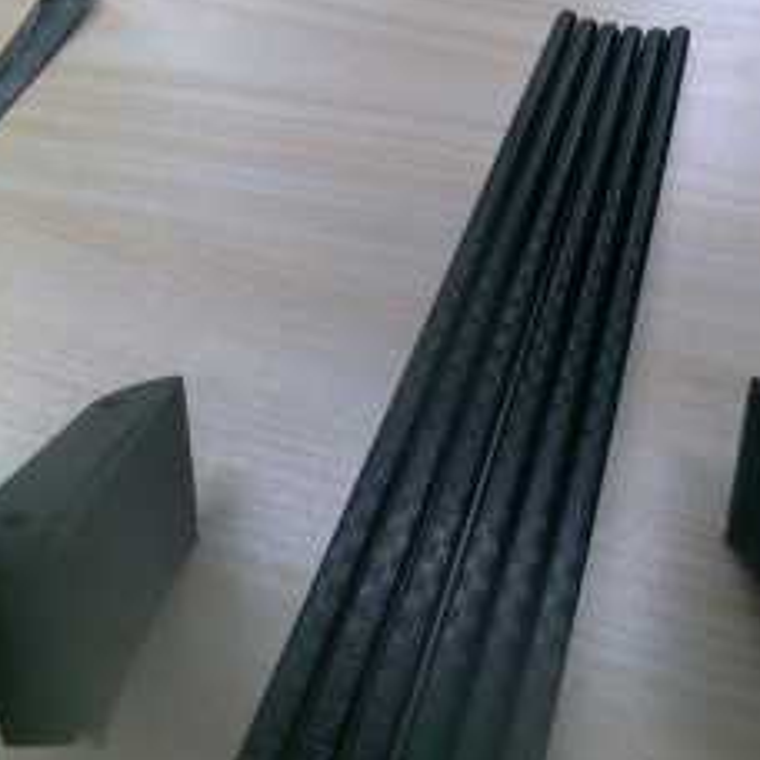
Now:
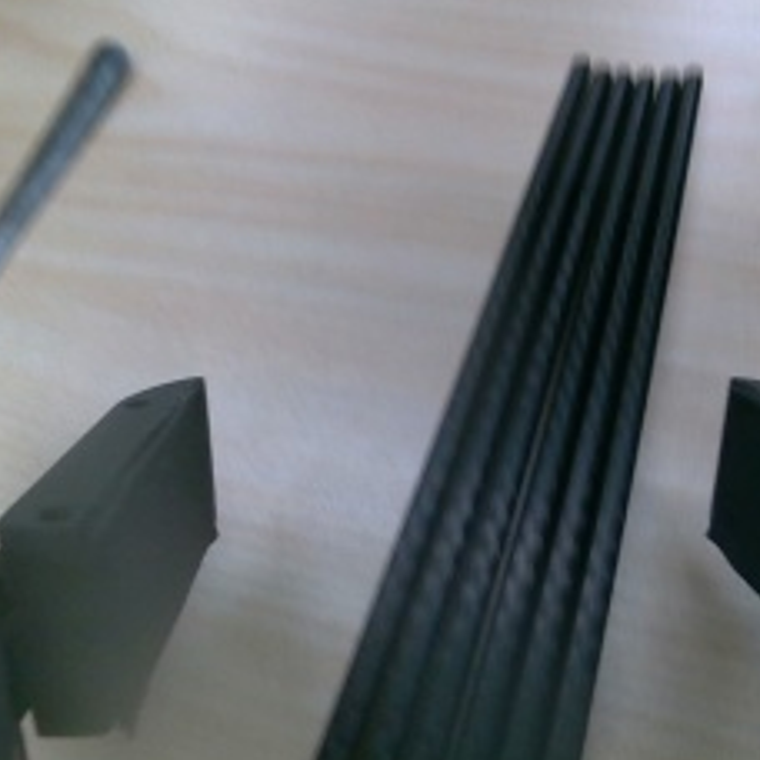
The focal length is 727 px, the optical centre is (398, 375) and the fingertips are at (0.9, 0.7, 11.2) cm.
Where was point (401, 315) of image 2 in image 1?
[369, 256]
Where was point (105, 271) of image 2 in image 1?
[54, 198]
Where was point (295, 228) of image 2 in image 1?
[260, 164]
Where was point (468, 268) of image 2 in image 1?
[443, 211]
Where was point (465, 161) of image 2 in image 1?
[442, 106]
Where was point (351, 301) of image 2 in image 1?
[317, 240]
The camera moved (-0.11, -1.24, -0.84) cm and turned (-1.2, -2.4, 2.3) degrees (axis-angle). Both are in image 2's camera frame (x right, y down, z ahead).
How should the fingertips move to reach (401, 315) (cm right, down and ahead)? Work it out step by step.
In image 1: (369, 256)
Lens distortion: small
With the camera's turn undone = (369, 256) rotated by (1.2, 2.4, -2.3) degrees = (394, 241)
Parallax in y = 241 - 315 = -74 px
Pixels from centre = 241 - 375 = -134 px
Depth = (focal length * move down - pixels from centre * move ahead) / parallax = (727 * (-1.24) - (-134) * (-0.84)) / (-74) = (-901.48 - 112.56) / (-74) = -1014.04 / (-74) = 13.7 cm
Right of the camera = (x - centre x) * depth / focal length = (401 - 398) * 13.7 / 727 = 0.1 cm
Down from the camera = (y - centre y) * depth / focal length = (315 - 375) * 13.7 / 727 = -1.1 cm
Offset = (right, down, depth) - fingertips = (0.1, -1.1, 13.7) - (0.9, 0.7, 11.2) = (-0.8, -1.8, 2.5) cm
Would the fingertips close on that exact spot? no
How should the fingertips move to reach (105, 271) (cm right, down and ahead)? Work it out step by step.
In image 1: (54, 198)
Lens distortion: small
With the camera's turn undone = (54, 198) rotated by (1.2, 2.4, -2.3) degrees = (82, 198)
Parallax in y = 198 - 271 = -73 px
Pixels from centre = 198 - 375 = -177 px
Depth = (focal length * move down - pixels from centre * move ahead) / parallax = (727 * (-1.24) - (-177) * (-0.84)) / (-73) = (-901.48 - 148.68) / (-73) = -1050.16 / (-73) = 14.4 cm
Right of the camera = (x - centre x) * depth / focal length = (105 - 398) * 14.4 / 727 = -5.8 cm
Down from the camera = (y - centre y) * depth / focal length = (271 - 375) * 14.4 / 727 = -2.1 cm
Offset = (right, down, depth) - fingertips = (-5.8, -2.1, 14.4) - (0.9, 0.7, 11.2) = (-6.7, -2.8, 3.2) cm
Would the fingertips close on that exact spot? no
